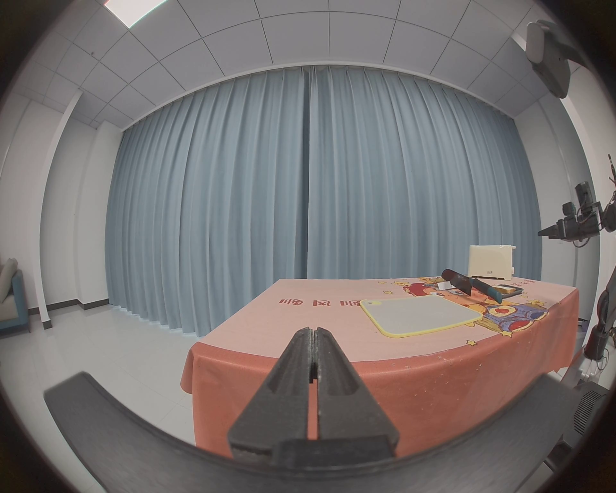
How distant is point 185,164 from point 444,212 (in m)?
2.47

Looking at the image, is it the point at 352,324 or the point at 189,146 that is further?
the point at 189,146

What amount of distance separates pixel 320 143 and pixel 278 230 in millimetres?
806

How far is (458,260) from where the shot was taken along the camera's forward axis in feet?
3.72

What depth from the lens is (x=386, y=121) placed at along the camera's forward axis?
1.22 m

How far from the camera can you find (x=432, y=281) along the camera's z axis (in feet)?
2.02

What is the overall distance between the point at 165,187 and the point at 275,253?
4.597 ft

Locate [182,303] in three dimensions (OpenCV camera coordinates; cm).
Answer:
(-122.0, 57.3, 133.6)

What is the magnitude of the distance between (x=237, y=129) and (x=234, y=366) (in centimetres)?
177.2

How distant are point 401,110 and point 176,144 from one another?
2.37 meters

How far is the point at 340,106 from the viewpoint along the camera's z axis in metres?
1.26

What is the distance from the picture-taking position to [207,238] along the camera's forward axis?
4.311ft

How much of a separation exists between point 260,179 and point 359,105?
1.17m

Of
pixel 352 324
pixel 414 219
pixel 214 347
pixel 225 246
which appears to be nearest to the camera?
pixel 214 347

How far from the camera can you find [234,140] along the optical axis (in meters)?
1.31

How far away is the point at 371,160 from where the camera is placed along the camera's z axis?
1225mm

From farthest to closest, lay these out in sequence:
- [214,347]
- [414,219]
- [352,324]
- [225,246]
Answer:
[225,246] > [414,219] > [352,324] > [214,347]

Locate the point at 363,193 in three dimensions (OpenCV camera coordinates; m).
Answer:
(0.429, -0.391, 1.208)

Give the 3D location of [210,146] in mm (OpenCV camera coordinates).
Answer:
(-960, -980, 1363)

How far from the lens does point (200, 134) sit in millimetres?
1374

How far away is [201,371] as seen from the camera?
17.9cm

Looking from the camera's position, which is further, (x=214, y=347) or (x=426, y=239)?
(x=426, y=239)

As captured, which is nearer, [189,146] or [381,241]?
[381,241]
